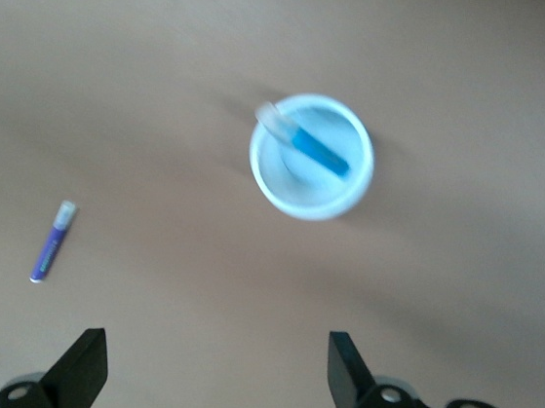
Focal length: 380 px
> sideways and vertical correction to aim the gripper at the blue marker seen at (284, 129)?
Right by 40 millimetres; up by 100 millimetres
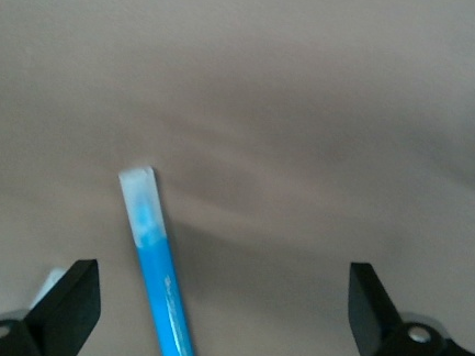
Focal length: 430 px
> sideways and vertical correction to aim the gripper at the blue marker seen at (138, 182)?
Left by 43 millimetres; up by 27 millimetres
